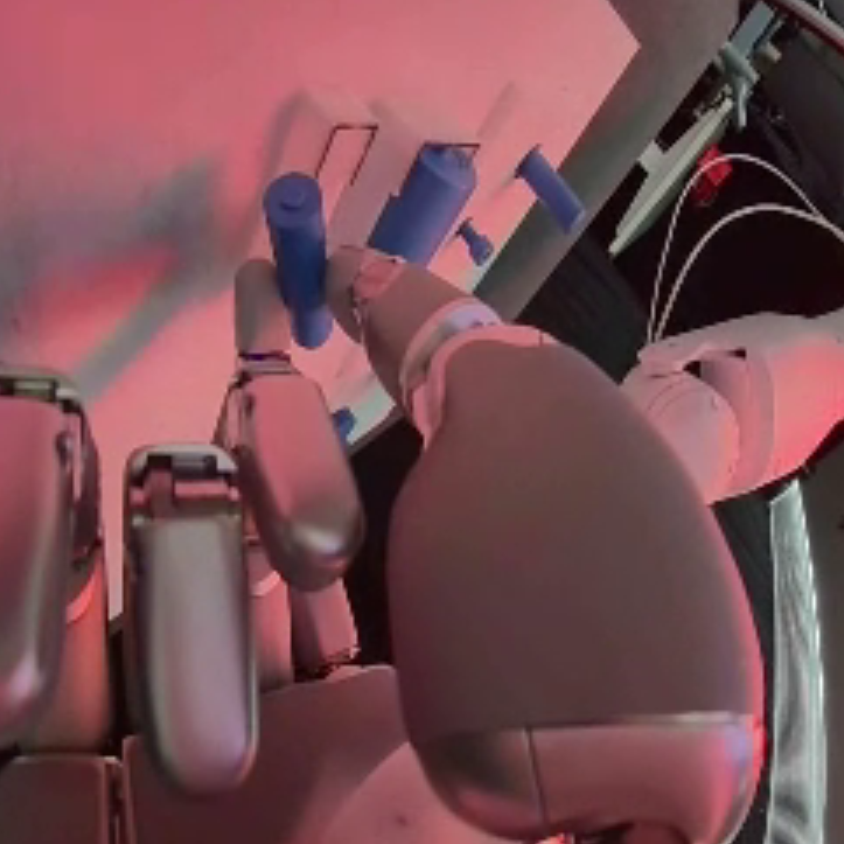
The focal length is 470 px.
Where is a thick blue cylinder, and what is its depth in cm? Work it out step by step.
Location: (436, 190)
Edges: (401, 191), (458, 219)
Apparent span = √((458 - 401)² + (219 - 191)²) = 64 px
Actual span ≈ 2.1 cm
Distance from the camera = focal length · actual span / apparent span = 470 · 2.1 / 64 = 15.4 cm
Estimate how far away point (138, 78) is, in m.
0.079
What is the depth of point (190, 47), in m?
0.082
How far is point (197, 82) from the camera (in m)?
0.090
